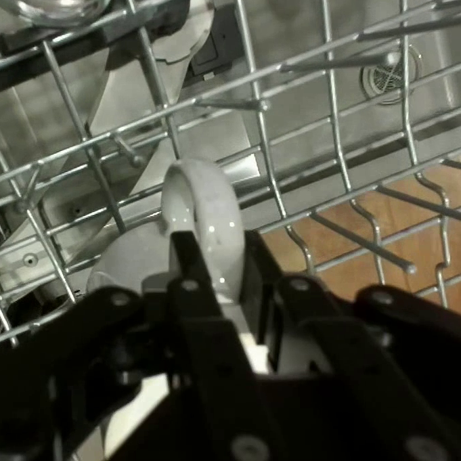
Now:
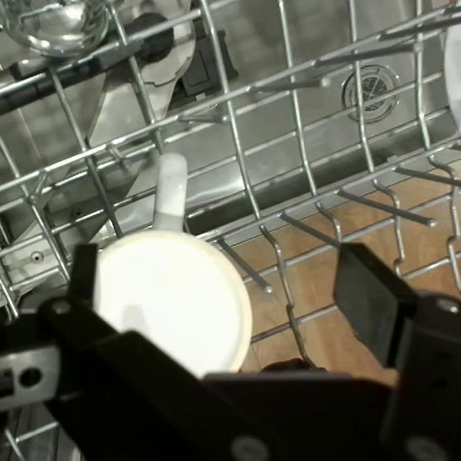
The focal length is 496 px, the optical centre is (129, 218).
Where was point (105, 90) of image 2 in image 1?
[109, 68]
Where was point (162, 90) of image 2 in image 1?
[174, 68]
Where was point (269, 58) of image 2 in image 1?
[282, 36]
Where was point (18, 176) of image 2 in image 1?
[7, 170]
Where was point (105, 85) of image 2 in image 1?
[109, 62]
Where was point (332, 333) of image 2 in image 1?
hidden
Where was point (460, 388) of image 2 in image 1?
on the gripper
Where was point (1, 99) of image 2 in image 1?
out of view
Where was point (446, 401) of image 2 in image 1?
on the gripper
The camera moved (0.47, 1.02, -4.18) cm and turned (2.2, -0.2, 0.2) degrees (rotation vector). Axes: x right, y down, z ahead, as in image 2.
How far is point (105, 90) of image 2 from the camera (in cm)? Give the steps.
Same point in image 1: (109, 68)
Lens distortion: small
Without the rotation = (109, 68) rotated by (-2.2, 0.2, -0.2) degrees = (110, 89)
Disparity in x = 110 - 105 = 5 px, too small to triangulate
Estimated depth: about 32.0 cm
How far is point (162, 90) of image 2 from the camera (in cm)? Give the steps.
Same point in image 1: (174, 68)
Lens distortion: small
Without the rotation = (174, 68) rotated by (-2.2, 0.2, -0.2) degrees = (175, 88)
Disparity in x = 175 - 162 = 13 px
Pixels from centre = 175 - 129 = 46 px
Depth = (focal length * move right - pixels from centre * move ahead) / disparity = (496 * 0.47 - 46 * (-4.18)) / 13 = (233.12 - (-192.28)) / 13 = 425.4 / 13 = 32.7 cm
